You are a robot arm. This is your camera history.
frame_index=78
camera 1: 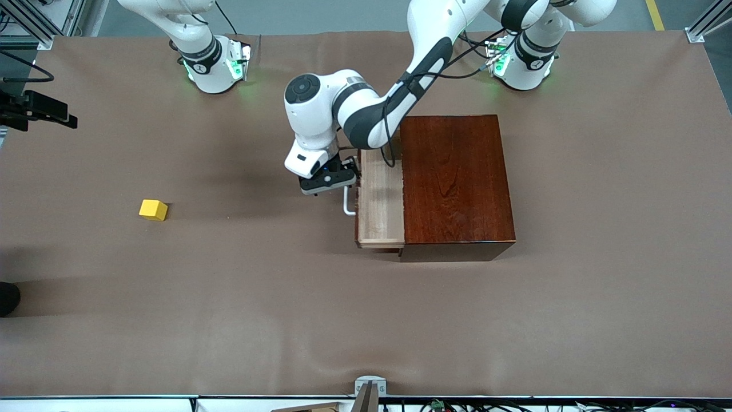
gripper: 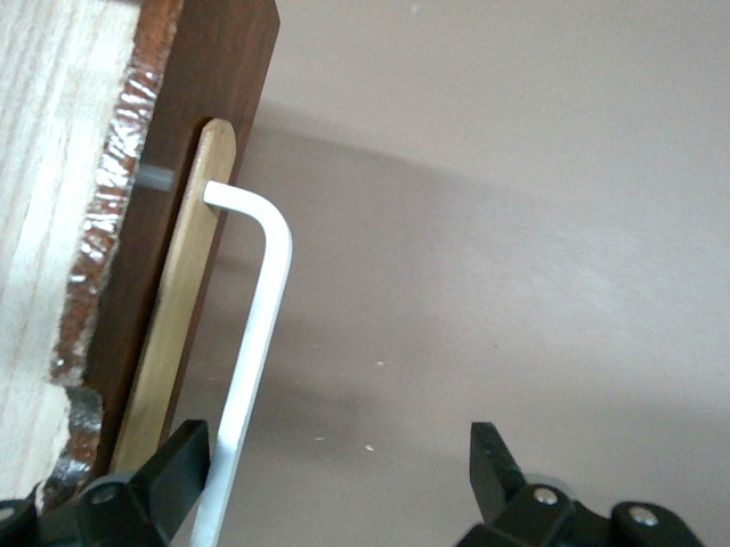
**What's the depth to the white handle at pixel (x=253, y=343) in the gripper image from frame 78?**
The estimated depth of the white handle at pixel (x=253, y=343) in the gripper image from frame 78 from the camera is 138 millimetres.

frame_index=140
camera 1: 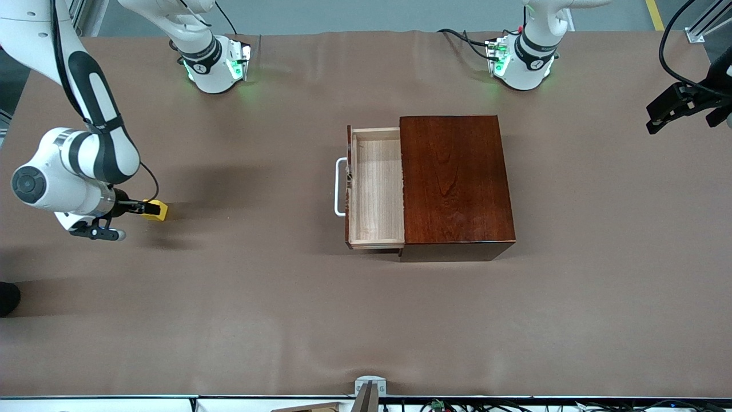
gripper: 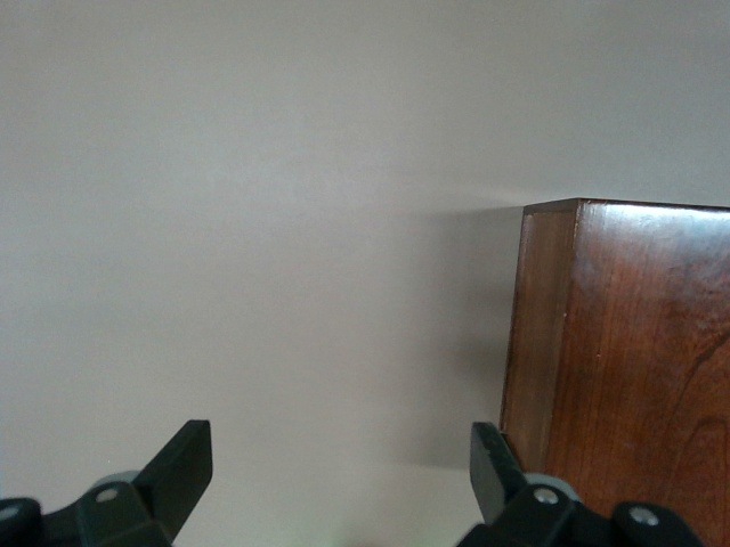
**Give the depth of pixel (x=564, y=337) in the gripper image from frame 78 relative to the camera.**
Relative to the camera, pixel (x=564, y=337) in the gripper image from frame 78 sits at a depth of 284 millimetres.

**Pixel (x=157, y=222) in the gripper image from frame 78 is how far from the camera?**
The range from the camera to pixel (x=157, y=222) in the gripper image from frame 78 is 126 millimetres.

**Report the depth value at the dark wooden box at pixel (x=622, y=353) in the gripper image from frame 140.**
Along the camera's viewing axis, the dark wooden box at pixel (x=622, y=353) in the gripper image from frame 140 is 430 millimetres out.

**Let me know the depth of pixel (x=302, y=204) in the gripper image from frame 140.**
Seen from the camera, pixel (x=302, y=204) in the gripper image from frame 140 lies at a depth of 656 millimetres.

